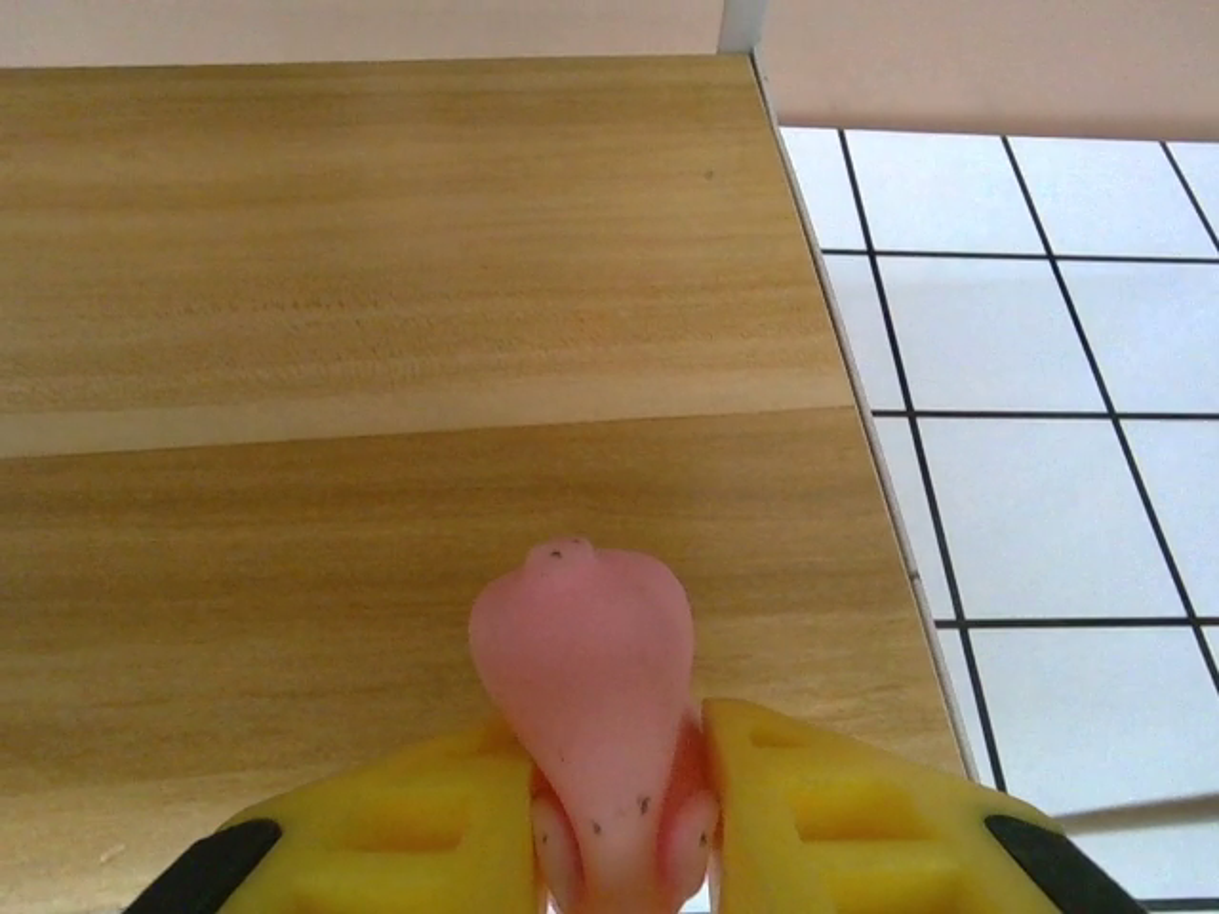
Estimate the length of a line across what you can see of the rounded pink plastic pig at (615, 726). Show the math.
True size ≈ 2.0 cm
Edge pixels: (520, 739), (700, 715)
Apparent size = √((700 - 520)² + (739 - 715)²) = 182 px
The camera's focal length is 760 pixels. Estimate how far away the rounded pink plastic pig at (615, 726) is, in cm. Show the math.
Depth = focal length · true size / apparent size = 760 · 2.0 / 182 = 8.4 cm
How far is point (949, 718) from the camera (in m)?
0.13
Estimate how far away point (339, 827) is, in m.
0.06
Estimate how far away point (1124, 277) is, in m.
0.40
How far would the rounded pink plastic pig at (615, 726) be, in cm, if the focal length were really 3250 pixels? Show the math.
Depth = focal length · true size / apparent size = 3250 · 2.0 / 182 = 35.7 cm
